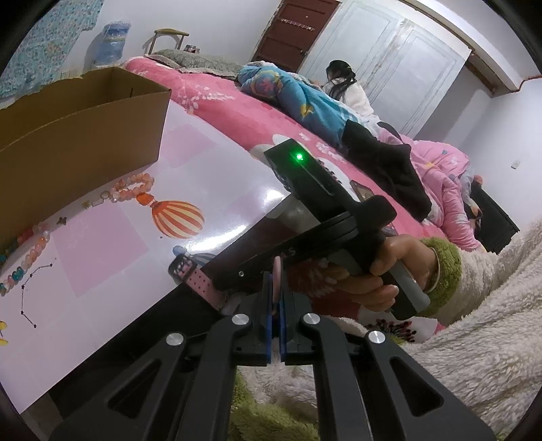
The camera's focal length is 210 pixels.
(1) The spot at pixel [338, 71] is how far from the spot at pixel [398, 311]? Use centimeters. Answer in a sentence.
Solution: The distance from the spot at pixel [398, 311] to the spot at pixel [338, 71] is 164.4 cm.
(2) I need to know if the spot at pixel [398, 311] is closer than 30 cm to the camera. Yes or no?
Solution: yes
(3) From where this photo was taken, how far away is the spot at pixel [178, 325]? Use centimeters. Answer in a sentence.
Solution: The estimated depth of the spot at pixel [178, 325] from the camera is 16.2 cm.
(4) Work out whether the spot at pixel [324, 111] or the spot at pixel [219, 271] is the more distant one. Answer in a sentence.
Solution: Between the spot at pixel [324, 111] and the spot at pixel [219, 271], the more distant from the lens is the spot at pixel [324, 111].
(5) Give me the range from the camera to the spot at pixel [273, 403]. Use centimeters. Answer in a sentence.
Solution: The spot at pixel [273, 403] sits 14.3 cm from the camera.
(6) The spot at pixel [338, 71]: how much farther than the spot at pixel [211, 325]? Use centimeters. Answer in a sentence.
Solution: The spot at pixel [338, 71] is farther from the camera than the spot at pixel [211, 325] by 98.7 cm.
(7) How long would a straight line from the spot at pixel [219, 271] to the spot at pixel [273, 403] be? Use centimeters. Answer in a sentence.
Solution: Measured point to point, the spot at pixel [219, 271] and the spot at pixel [273, 403] are 14.8 cm apart.
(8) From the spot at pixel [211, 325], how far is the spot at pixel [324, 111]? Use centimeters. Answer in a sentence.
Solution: A straight line from the spot at pixel [211, 325] to the spot at pixel [324, 111] would be 63.9 cm long.
